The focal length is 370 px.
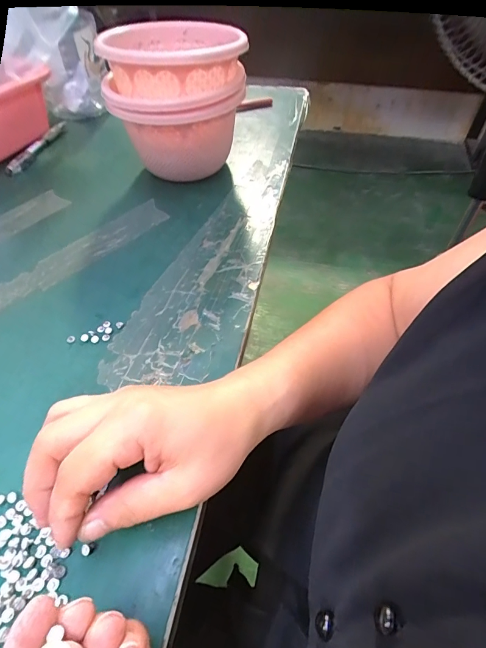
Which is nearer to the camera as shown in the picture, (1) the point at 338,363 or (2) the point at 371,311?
(1) the point at 338,363

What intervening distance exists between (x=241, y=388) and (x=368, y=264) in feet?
4.444

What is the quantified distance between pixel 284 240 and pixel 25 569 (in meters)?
1.333

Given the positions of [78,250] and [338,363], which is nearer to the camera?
[338,363]

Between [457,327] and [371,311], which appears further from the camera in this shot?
[371,311]

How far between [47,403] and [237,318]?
6.09 inches

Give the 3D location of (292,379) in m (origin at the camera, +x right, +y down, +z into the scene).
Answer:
(0.031, 0.034, 0.229)

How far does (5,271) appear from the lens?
0.350 m

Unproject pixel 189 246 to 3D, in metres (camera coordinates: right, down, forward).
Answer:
(-0.052, -0.076, 0.360)

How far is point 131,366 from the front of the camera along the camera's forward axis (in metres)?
0.279

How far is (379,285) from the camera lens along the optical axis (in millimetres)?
326

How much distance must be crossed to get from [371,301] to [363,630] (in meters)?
0.221

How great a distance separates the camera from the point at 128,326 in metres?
0.302

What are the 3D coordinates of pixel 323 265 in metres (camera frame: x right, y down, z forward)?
(0.302, -0.218, 1.372)

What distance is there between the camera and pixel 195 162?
40.4 cm

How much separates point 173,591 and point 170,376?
0.426 ft

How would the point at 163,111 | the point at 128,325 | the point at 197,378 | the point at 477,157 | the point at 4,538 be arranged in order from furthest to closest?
the point at 477,157 → the point at 163,111 → the point at 128,325 → the point at 197,378 → the point at 4,538

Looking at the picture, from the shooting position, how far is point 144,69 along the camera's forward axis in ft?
1.068

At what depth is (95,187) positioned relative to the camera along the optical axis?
17.28 inches

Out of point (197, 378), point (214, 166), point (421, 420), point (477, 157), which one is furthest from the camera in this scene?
point (477, 157)

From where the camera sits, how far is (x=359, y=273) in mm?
1398

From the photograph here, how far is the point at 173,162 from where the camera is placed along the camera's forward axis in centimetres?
39.7

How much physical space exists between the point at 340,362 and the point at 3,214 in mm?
394
